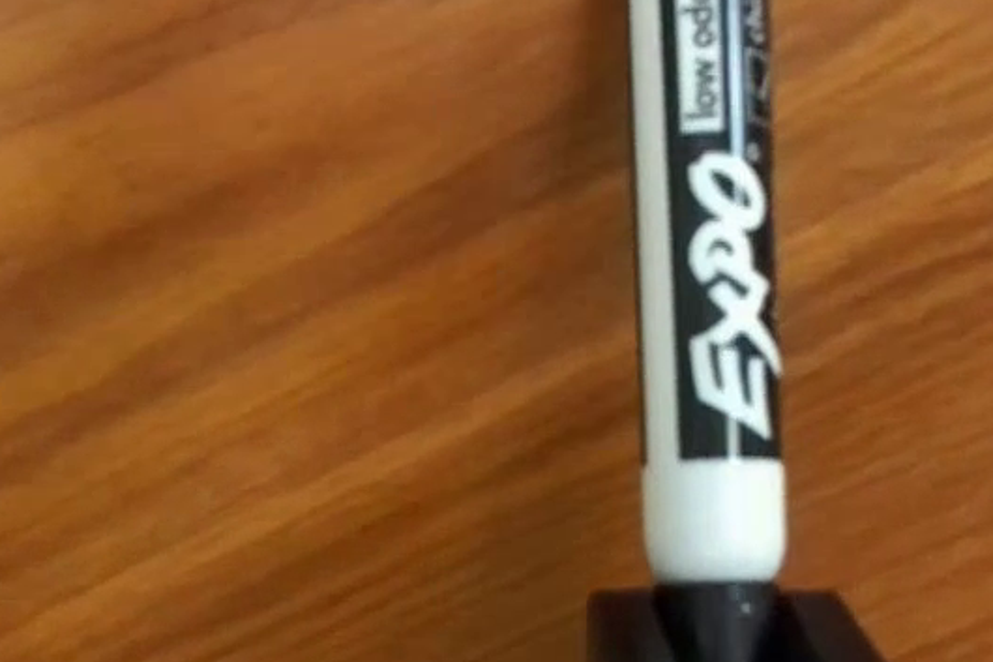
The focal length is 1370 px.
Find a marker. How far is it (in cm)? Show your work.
Position in the image: (716, 424)
Edges: (635, 218), (770, 214)
Apparent size = √((770 - 635)² + (218 - 214)²) = 135 px
True size ≈ 1.6 cm
Depth = focal length × true size / apparent size = 1370 × 1.6 / 135 = 16.2 cm
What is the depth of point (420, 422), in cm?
19.8
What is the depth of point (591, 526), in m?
0.21
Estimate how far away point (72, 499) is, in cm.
19.5
